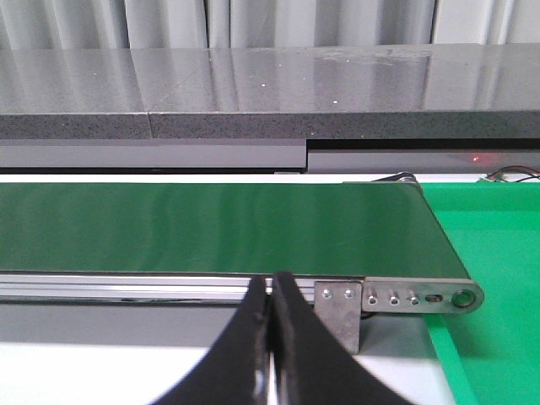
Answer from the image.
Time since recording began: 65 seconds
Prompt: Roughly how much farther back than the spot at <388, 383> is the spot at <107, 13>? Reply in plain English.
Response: The spot at <107, 13> sits 80.9 centimetres further back.

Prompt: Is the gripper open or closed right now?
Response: It's not clear from this view

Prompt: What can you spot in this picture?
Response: A dark green panel, metal rails, a bright green area, a speckled grey ledge, some cable and a dark blurry shape in front

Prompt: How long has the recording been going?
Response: 65 seconds

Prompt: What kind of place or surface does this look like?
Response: It looks like an indoor work area with a dark green panel in a metal frame and a speckled grey ledge behind it.

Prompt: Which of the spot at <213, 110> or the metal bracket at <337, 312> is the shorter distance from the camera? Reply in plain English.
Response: The metal bracket at <337, 312> is in front.

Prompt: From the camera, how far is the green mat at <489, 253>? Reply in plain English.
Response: The green mat at <489, 253> sits about 42.5 centimetres away.

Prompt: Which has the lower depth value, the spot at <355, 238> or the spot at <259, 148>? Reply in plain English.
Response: The closer one is the spot at <355, 238>.

